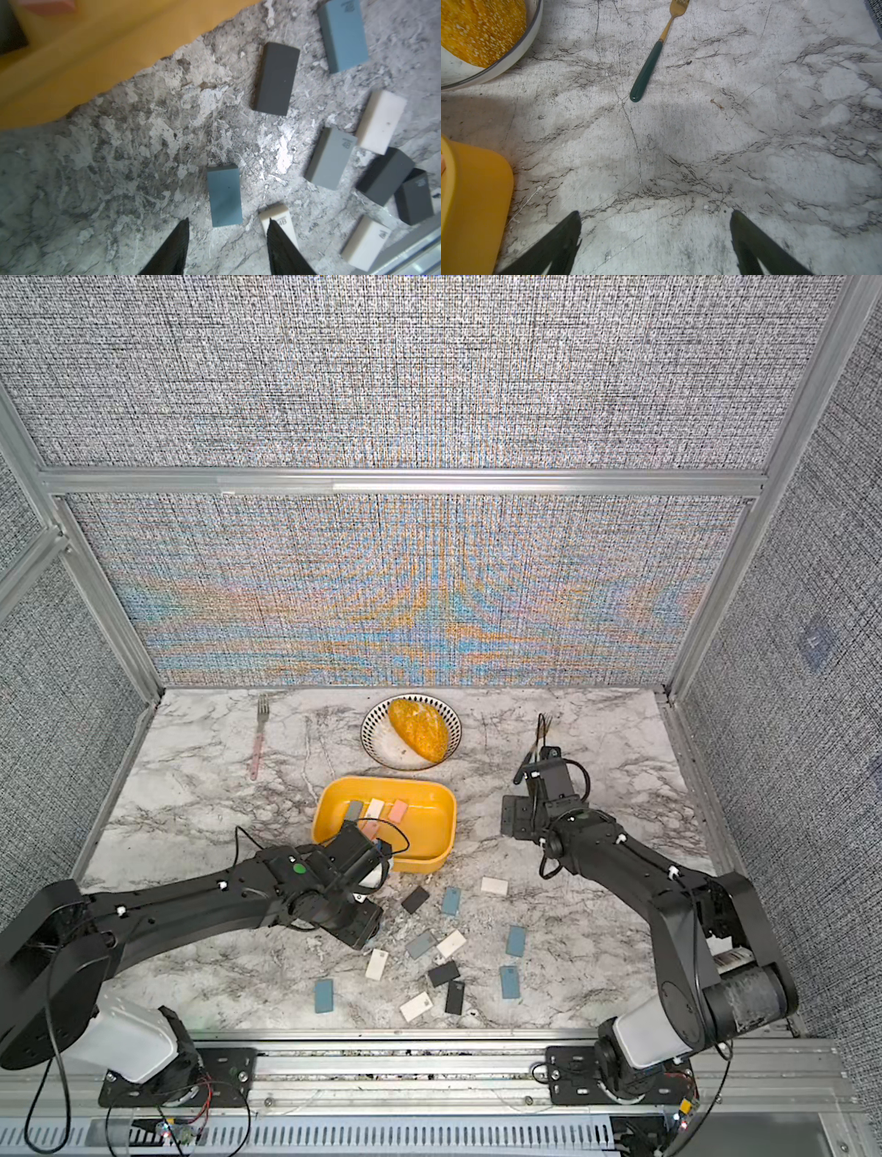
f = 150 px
Given the wrist camera frame, should the end effector be moved up or down to point directly at the green-handled fork near (651, 64)?

up

how far is the green-handled fork near (651, 64) off the gripper centerline, left or right in centimeters?

left by 0.8

Compute the distance along the gripper's forward axis from the finger tips to the green-handled fork near (651, 64). Report lengths in centimeters. Digits only.

15.0

